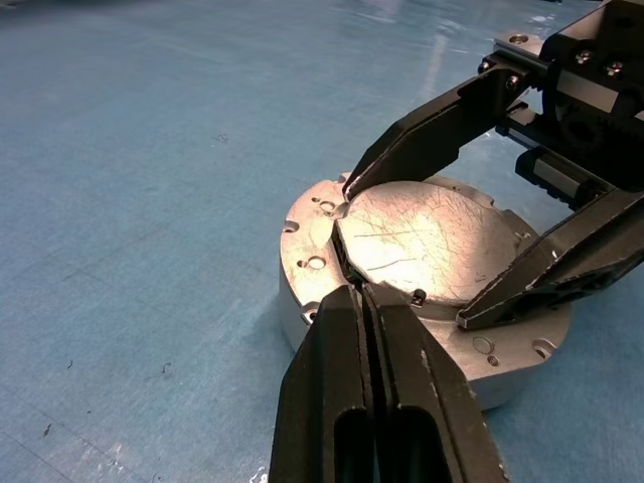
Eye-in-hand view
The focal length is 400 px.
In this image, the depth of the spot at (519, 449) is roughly one hundred eighteen millimetres.
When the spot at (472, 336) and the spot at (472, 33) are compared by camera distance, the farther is the spot at (472, 33).
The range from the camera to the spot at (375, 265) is one hundred twelve millimetres.
